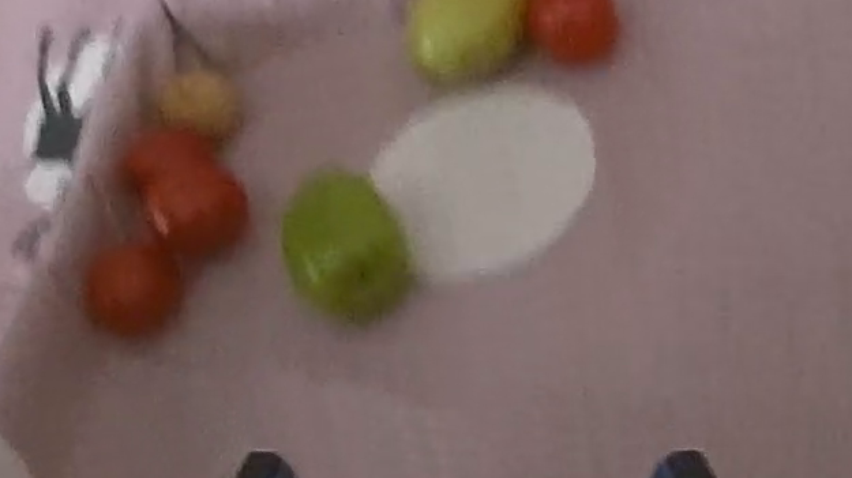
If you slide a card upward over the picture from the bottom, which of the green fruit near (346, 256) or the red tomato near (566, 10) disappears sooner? the green fruit
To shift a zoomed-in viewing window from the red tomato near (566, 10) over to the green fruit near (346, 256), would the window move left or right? left
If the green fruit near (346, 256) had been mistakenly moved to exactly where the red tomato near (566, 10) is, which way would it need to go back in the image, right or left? left
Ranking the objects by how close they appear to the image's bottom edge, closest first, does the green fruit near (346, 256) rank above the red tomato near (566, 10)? yes
